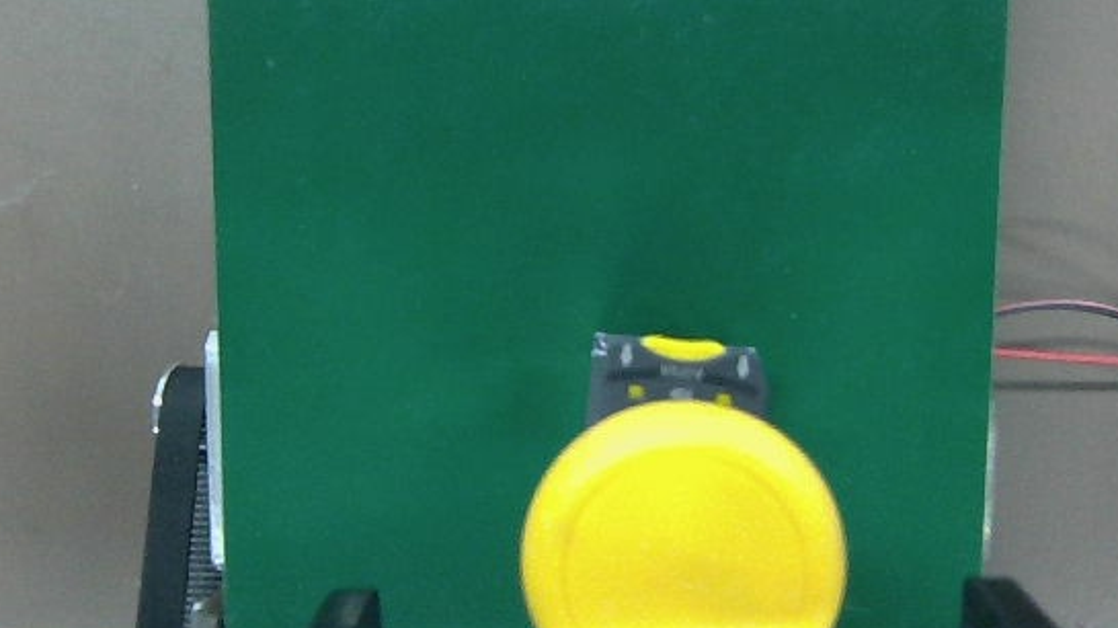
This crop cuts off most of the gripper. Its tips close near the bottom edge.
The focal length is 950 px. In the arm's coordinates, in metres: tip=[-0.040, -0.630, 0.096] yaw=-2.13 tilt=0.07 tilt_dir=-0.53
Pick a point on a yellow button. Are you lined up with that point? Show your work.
Yellow button: at (686, 565)
Where the gripper would land: (665, 604)
Offset right in the image: about 0.002 m
Offset up in the image: about 0.014 m
Image right, in the arm's axes = (cos(yaw), sin(yaw)) = (cos(-2.13), sin(-2.13)) = (-0.531, -0.848)
Image up, in the arm's axes = (-sin(yaw), cos(yaw)) = (0.848, -0.531)
Move = offset right * image right + offset up * image up = 0.002 * (-0.531, -0.848) + 0.014 * (0.848, -0.531) = (0.011, -0.009) m
New position = tip + move = (-0.040, -0.630) + (0.011, -0.009) = (-0.029, -0.639) m
Distance to move = sqrt(0.011^2 + (-0.009)^2) = 0.014 m
Lined up (within 0.02 m)? 0.014 < 0.02, so yes
